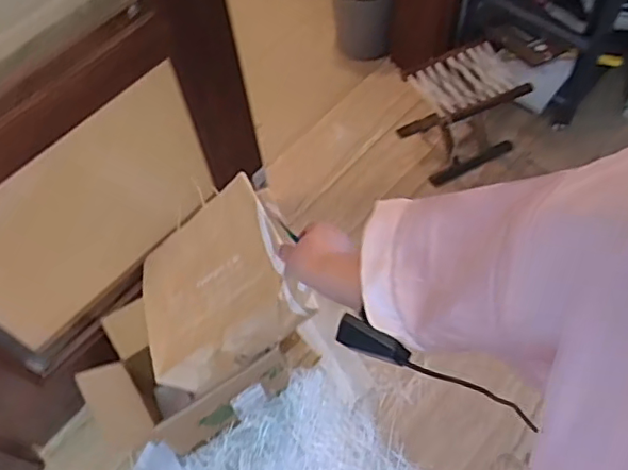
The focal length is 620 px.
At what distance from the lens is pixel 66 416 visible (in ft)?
5.082

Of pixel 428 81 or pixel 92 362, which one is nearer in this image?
pixel 92 362

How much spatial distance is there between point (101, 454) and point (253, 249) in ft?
3.198

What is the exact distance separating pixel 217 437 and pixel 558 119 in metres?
1.352

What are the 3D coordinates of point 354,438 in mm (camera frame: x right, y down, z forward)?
(98, 486, 1481)

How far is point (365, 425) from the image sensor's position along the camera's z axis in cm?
150.7

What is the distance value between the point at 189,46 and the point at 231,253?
464mm

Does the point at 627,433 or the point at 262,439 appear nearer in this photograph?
the point at 627,433

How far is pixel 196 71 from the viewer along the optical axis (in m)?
1.200

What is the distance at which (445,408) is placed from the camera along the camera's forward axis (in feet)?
5.059

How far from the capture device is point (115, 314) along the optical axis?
1411 mm

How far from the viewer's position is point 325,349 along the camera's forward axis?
5.127 feet

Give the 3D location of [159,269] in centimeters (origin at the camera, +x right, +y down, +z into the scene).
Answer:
(-25.0, 5.6, 100.8)

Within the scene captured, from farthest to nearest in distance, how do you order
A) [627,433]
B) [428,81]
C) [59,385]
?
1. [428,81]
2. [59,385]
3. [627,433]

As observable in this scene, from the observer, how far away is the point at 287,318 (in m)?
0.841

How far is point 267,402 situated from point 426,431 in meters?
0.394

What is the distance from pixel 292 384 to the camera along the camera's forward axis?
1.530 metres

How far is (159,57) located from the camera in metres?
1.149

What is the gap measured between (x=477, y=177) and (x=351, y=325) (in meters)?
1.355

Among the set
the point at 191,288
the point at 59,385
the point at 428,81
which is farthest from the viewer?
the point at 428,81

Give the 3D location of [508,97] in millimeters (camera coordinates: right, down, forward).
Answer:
(516, -366, 1641)

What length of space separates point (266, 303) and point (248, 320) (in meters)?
0.041

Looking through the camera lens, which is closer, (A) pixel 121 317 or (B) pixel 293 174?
(A) pixel 121 317
